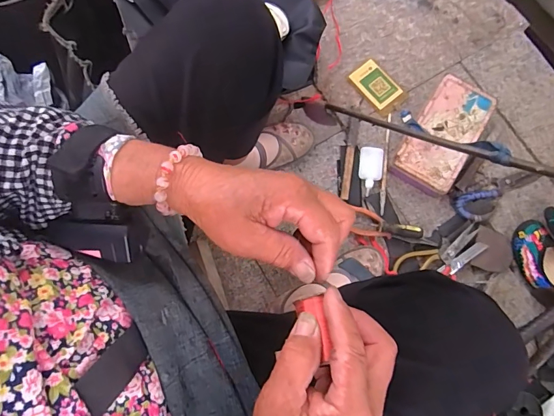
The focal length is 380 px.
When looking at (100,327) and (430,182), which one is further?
(430,182)

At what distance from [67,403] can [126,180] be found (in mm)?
135

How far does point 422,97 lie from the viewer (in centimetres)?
75.3

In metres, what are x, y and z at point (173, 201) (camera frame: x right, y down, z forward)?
(-0.069, -0.005, 0.250)

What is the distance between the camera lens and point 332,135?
74.6 cm

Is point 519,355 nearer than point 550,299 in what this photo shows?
Yes

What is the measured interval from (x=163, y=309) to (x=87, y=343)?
6.0 cm

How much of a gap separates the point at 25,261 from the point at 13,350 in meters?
0.077

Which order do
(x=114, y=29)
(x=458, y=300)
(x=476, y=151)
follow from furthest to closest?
(x=114, y=29)
(x=476, y=151)
(x=458, y=300)

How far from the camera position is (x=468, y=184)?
70.5cm

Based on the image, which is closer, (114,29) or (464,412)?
(464,412)

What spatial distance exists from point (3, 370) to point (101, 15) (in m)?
0.519

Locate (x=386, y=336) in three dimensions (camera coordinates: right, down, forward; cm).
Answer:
(7.2, 8.4, 24.6)

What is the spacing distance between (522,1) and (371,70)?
1.512 ft

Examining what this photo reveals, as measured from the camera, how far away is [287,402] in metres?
0.218

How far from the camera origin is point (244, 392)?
11.45 inches

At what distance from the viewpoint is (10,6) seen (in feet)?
1.828

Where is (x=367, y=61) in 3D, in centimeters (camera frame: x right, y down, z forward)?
(18.3, -29.6, 76.0)

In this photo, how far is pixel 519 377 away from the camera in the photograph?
0.274 metres

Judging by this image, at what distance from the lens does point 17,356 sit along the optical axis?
199 mm

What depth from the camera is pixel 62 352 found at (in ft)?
0.745

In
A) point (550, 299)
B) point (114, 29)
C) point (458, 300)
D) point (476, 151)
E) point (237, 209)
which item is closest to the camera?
point (237, 209)

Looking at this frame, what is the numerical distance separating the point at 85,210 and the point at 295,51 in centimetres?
50.5
